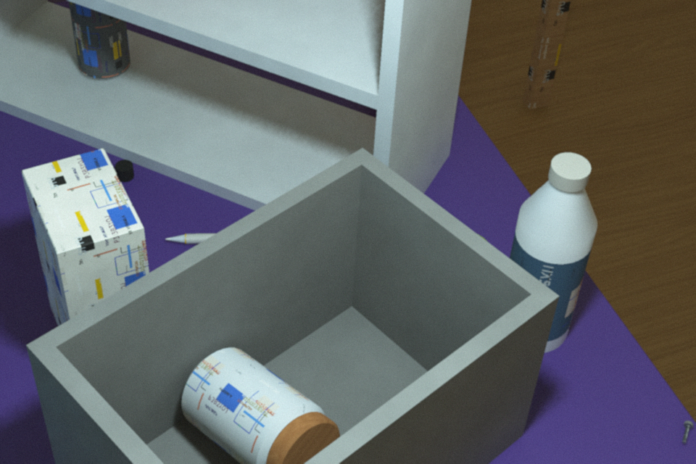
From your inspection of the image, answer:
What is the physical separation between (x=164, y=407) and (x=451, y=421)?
0.757 ft

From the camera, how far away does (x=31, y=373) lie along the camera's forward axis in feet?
3.127

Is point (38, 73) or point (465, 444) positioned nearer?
point (465, 444)

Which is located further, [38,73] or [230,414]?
[38,73]

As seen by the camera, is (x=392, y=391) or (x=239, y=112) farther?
(x=239, y=112)

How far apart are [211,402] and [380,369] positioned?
0.546ft

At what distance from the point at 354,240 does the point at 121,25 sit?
377mm

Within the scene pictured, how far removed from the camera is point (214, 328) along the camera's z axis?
0.880m

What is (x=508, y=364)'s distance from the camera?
815 mm

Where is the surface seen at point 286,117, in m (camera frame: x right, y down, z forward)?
(-0.061, -0.114, 1.167)

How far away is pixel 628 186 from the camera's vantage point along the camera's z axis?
7.608ft

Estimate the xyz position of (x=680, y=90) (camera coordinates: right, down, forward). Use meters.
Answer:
(0.723, -0.307, 2.539)

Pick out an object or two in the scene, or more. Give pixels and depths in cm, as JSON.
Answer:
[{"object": "jar", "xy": [254, 411], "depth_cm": 83.9}, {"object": "bottle", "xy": [557, 237], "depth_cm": 89.3}]

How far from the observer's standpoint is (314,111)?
1.176 meters

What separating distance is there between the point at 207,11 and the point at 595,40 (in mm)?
1809

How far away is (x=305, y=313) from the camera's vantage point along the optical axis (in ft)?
3.163

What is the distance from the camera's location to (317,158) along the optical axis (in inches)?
44.37

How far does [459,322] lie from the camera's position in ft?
2.939
